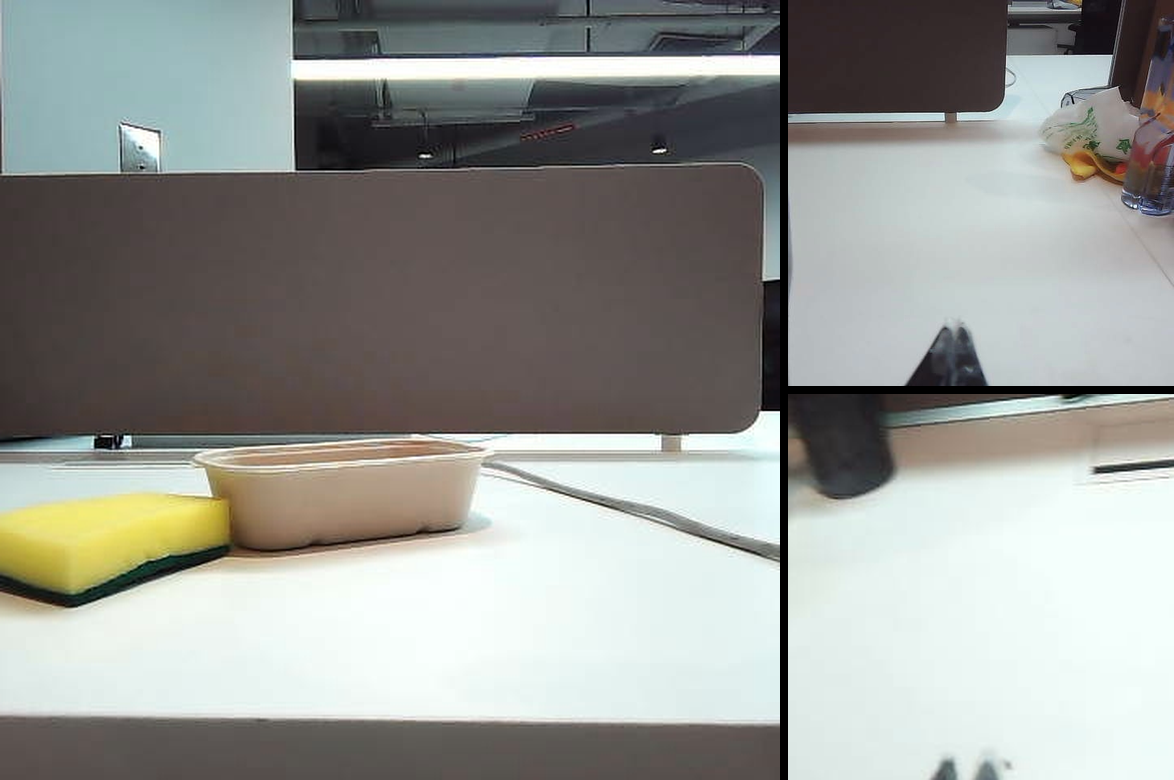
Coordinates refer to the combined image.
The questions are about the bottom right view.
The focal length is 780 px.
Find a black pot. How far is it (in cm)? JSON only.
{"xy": [842, 429], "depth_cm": 67.2}
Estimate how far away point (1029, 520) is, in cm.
61.7
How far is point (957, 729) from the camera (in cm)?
43.6
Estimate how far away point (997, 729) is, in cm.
43.1
